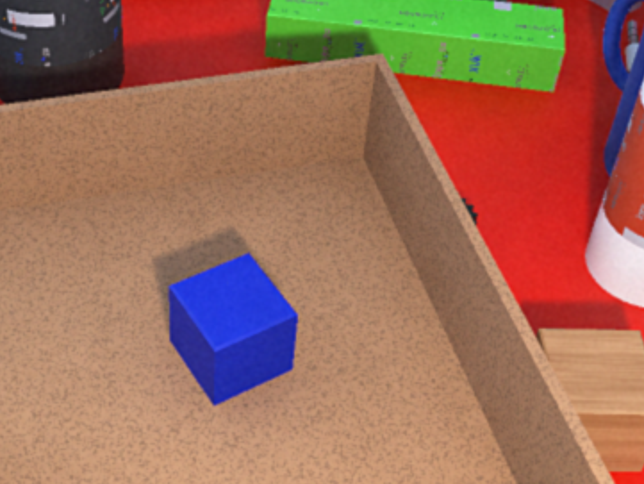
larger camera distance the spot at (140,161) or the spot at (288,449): spot at (140,161)
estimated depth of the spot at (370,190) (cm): 68.1
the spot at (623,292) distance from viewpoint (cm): 64.0
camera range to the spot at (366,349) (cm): 60.2
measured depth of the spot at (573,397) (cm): 53.8
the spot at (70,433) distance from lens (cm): 55.2
